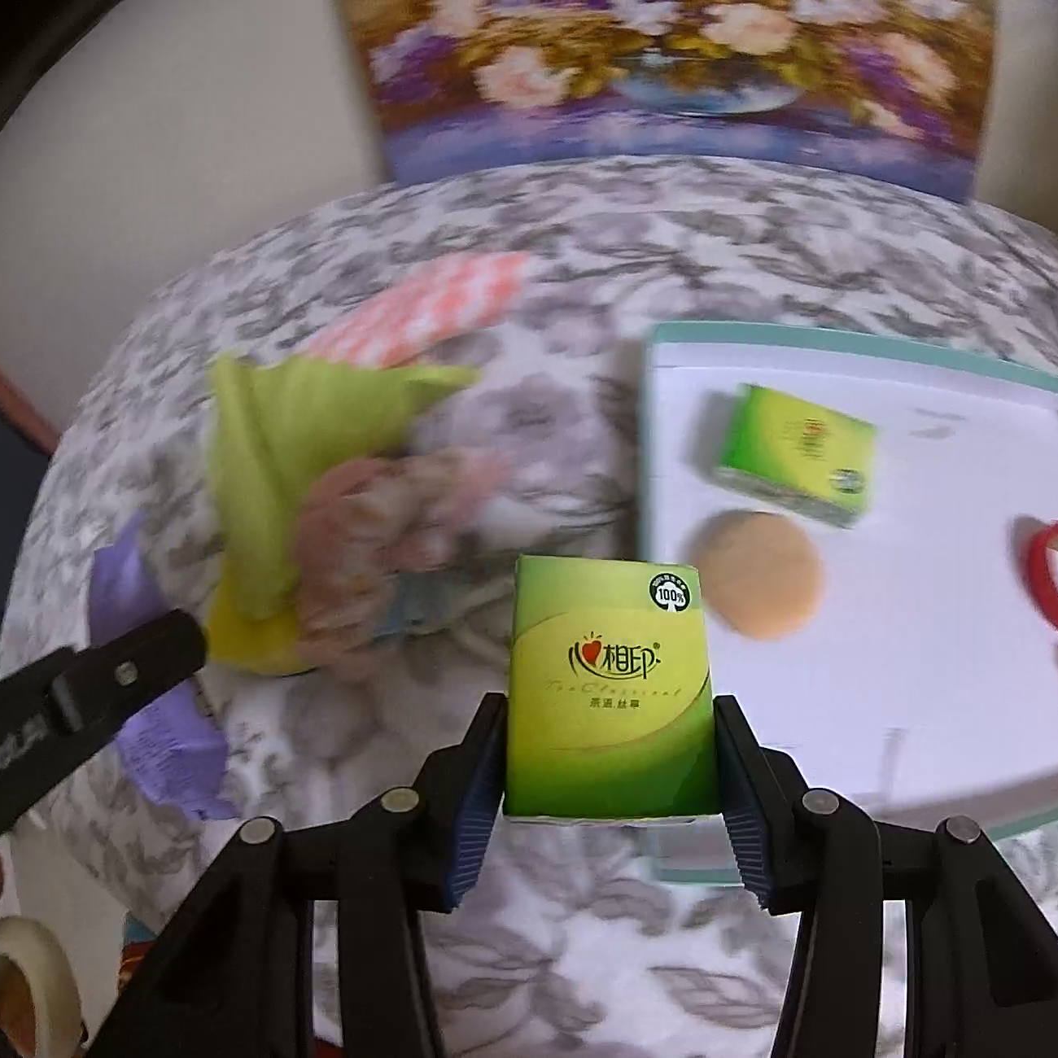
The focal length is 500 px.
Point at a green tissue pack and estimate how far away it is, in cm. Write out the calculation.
Location: (608, 684)
Endpoints: (508, 687), (711, 690)
Apparent size = sqrt((711 - 508)^2 + (690 - 687)^2) = 203 px
Physical size ≈ 4.3 cm
Depth = focal length * physical size / apparent size = 500 * 4.3 / 203 = 10.6 cm
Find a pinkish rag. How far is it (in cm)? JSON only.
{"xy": [383, 521], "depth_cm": 15.0}
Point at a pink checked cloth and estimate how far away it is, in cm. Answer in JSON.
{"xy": [431, 309], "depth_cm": 16.5}
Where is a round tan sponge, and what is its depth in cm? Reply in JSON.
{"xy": [758, 583], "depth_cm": 17.9}
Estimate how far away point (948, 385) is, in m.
0.214
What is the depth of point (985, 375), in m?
0.202
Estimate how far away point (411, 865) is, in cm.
6.5
